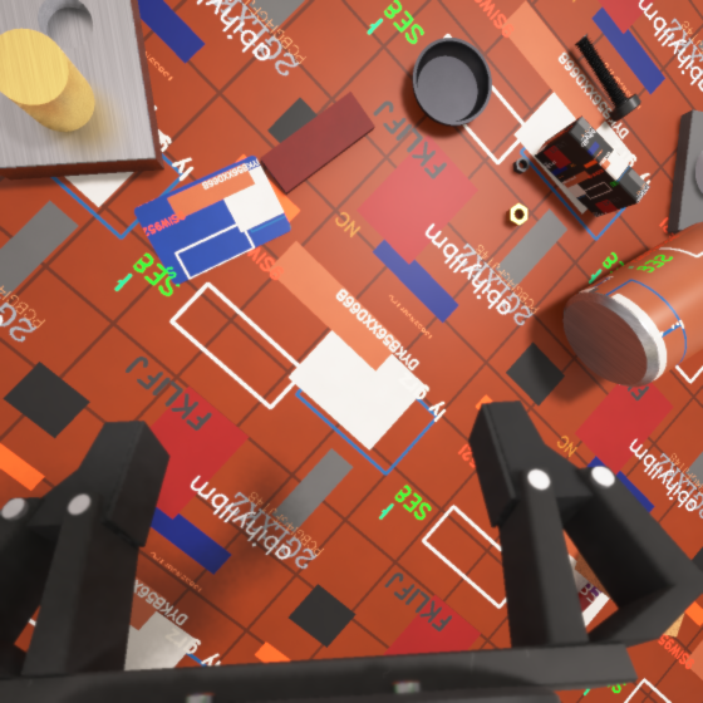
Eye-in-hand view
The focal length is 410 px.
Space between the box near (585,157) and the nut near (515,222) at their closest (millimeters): 36
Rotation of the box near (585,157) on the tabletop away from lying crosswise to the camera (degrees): 38
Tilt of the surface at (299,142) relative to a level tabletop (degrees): 0
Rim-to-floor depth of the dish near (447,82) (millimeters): 9
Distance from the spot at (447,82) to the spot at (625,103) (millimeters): 129
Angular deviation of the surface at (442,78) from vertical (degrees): 90
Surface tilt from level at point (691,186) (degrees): 2
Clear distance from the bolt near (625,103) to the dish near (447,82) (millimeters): 72
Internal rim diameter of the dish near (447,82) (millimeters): 52
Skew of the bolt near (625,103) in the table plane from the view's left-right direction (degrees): 49
